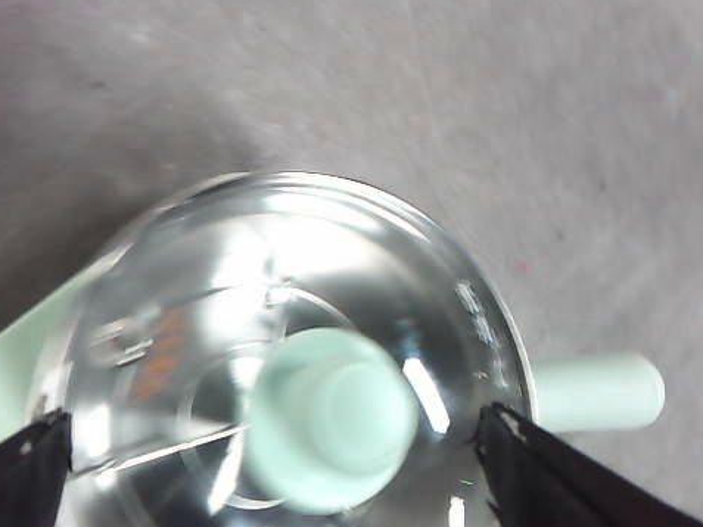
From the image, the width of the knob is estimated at 0.044m.
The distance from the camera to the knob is 0.165m.
